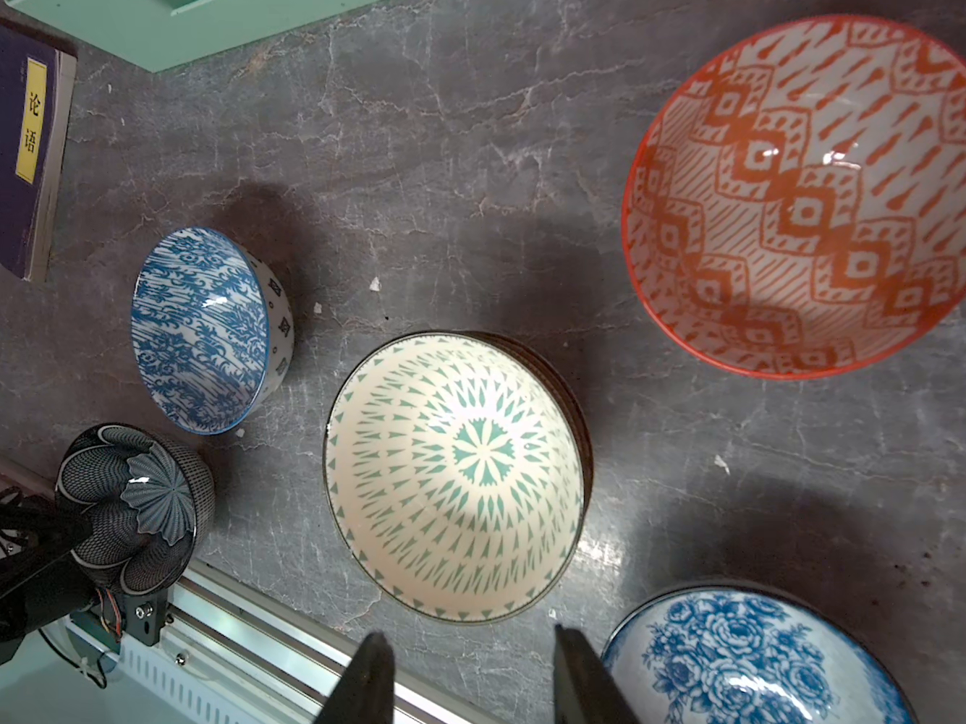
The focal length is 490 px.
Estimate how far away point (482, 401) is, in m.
0.242
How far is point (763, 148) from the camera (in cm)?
21.2
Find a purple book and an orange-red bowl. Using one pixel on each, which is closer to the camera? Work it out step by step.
Purple book: at (23, 74), depth ≈ 41.2 cm
Orange-red bowl: at (819, 185), depth ≈ 20.8 cm
Depths: 20.8 < 41.2
Closer to the camera: orange-red bowl
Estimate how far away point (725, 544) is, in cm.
24.9
